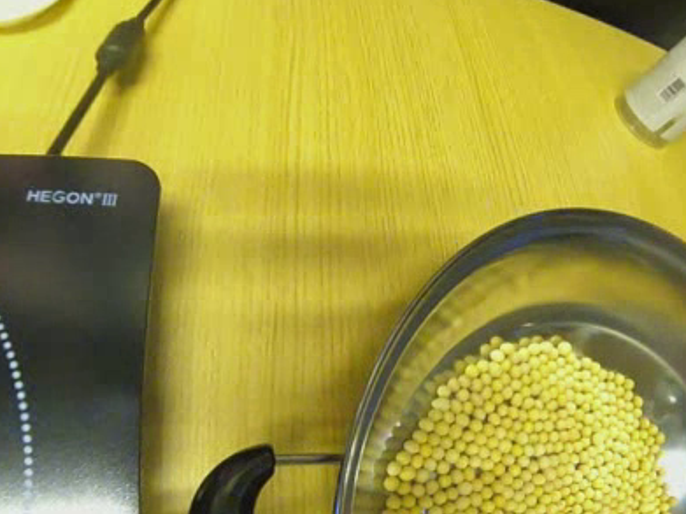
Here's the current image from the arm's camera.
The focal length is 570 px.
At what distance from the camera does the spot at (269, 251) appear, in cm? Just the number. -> 24.8
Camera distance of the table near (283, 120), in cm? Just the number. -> 28.9
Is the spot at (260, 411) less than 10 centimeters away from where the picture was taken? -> no
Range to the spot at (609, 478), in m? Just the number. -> 0.233
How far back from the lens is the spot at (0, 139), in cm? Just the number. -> 23.4
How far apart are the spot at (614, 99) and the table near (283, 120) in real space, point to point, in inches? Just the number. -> 11.3
